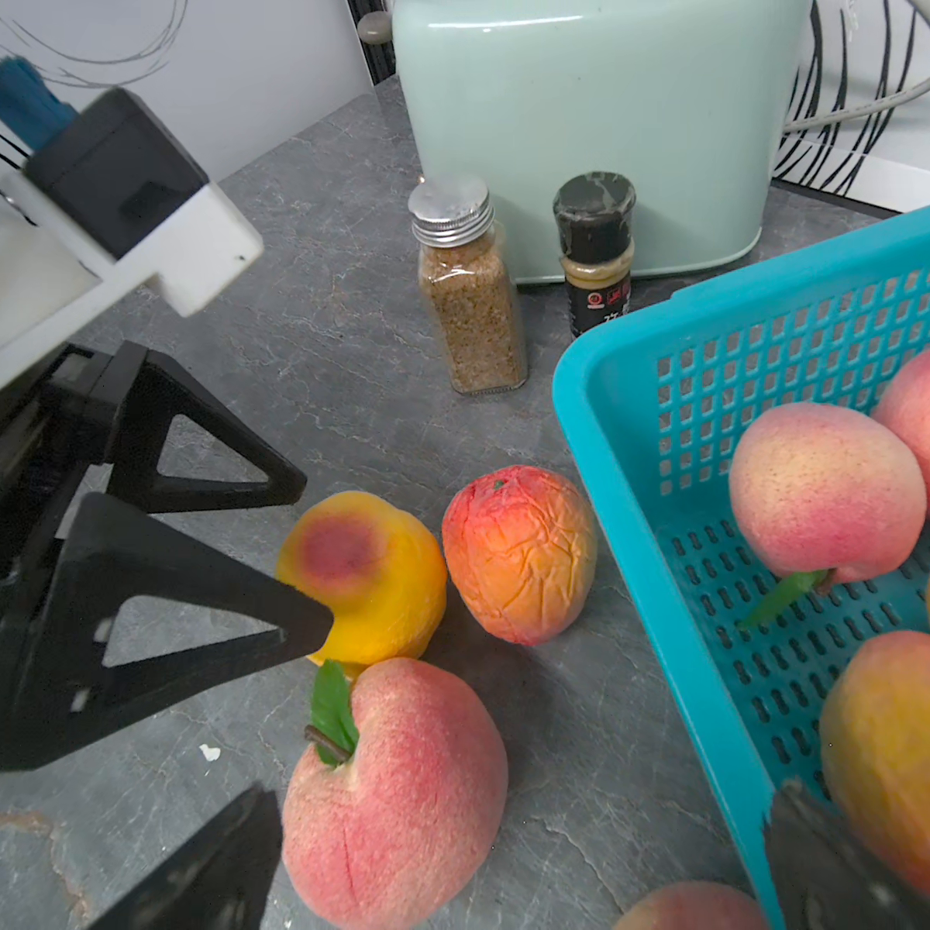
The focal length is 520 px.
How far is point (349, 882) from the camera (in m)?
0.159
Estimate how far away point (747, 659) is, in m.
0.233
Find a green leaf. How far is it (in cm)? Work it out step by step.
Pixel: (798, 583)
Edges: (739, 628), (813, 571)
Size in pixels = √((813 − 739)² + (628 − 571)²) = 93 px
True size ≈ 4.0 cm
Depth = focal length × true size / size in pixels = 520 × 4.0 / 93 = 22.4 cm
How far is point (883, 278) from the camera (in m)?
0.224
